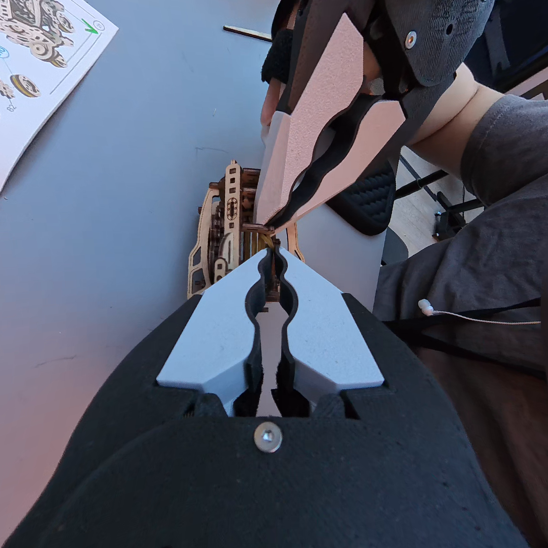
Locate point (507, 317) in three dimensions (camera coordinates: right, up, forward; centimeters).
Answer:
(23.2, -4.3, 23.7)

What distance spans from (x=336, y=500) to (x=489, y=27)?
2.848 meters

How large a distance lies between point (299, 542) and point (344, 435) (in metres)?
0.018

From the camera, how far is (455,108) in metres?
0.300

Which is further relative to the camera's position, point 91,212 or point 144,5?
point 144,5

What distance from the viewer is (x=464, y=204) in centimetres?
213.7

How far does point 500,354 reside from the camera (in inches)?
9.15

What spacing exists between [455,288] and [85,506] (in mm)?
346

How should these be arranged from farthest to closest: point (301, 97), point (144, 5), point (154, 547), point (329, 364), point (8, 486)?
point (144, 5) → point (8, 486) → point (301, 97) → point (329, 364) → point (154, 547)

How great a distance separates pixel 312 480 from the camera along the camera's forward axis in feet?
0.146

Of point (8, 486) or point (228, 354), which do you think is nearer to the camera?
point (228, 354)

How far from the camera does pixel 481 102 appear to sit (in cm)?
29.5

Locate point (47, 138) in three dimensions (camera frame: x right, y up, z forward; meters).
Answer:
(-0.140, 0.084, 0.146)

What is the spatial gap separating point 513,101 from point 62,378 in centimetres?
50.9

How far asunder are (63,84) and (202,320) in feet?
0.614

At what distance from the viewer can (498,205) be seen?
288mm

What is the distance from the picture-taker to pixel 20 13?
5.66 inches

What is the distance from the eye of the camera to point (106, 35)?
17.0 cm

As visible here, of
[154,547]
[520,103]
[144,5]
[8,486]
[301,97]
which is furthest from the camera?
[520,103]

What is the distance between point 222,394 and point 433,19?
0.174 meters

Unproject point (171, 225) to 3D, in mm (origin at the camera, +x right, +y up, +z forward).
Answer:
(-79, 37, 183)

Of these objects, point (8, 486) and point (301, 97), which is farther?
point (8, 486)

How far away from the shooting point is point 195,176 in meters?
0.197
